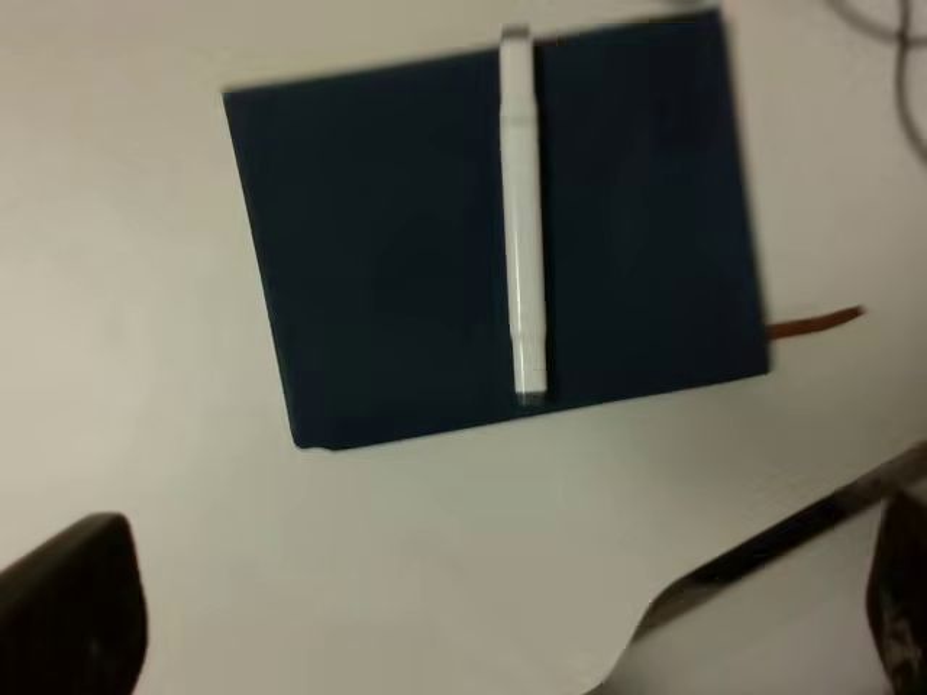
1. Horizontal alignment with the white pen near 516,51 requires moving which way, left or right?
right
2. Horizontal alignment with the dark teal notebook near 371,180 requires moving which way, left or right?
left
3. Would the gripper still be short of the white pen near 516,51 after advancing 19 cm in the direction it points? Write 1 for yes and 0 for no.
1
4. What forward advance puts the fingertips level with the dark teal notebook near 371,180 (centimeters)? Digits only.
27.6
